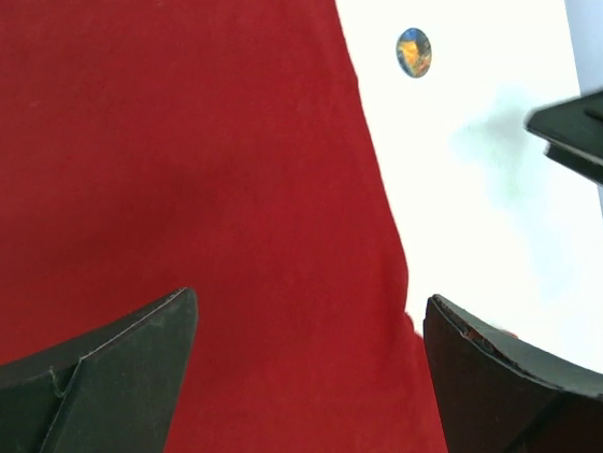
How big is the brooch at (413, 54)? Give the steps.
Real size ≈ 4.6 cm
Endpoints: (413, 28), (413, 78)
Apparent size = 78 − 28 = 50 px
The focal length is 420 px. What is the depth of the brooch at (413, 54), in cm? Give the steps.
Depth = focal length × real size ÷ apparent size = 420 × 4.6 ÷ 50 = 38.6 cm
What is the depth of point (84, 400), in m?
0.080
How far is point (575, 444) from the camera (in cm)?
5.7
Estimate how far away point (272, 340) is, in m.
0.321
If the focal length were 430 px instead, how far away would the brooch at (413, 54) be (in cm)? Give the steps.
Depth = focal length × real size ÷ apparent size = 430 × 4.6 ÷ 50 = 39.6 cm
